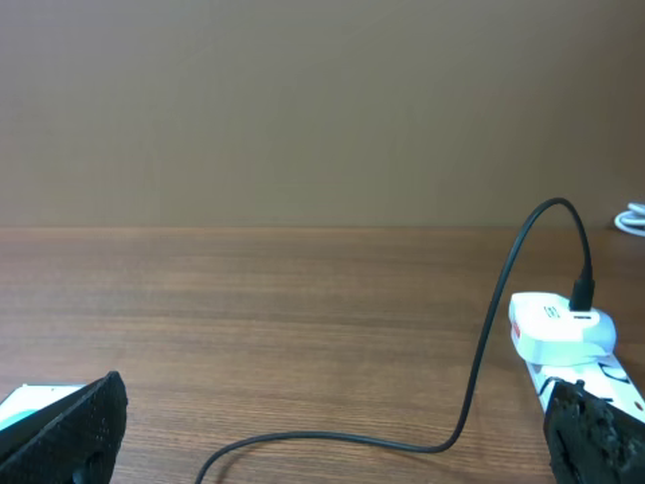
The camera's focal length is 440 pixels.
Estimate the camera's range to the spot at pixel (351, 437). Answer in mm. Answer: about 309 mm
Ranking the spot at pixel (112, 58) and the spot at pixel (321, 381) by distance from the camera, which comes out farther? Answer: the spot at pixel (112, 58)
The spot at pixel (540, 116) is how far from the camera? Answer in mm. Answer: about 549 mm
Which has the larger depth value, the spot at pixel (88, 303) or the spot at pixel (7, 43)? Answer: the spot at pixel (7, 43)
I need to know if the spot at pixel (640, 51) is closer than 1000 mm to the camera. Reply YES or NO. Answer: YES
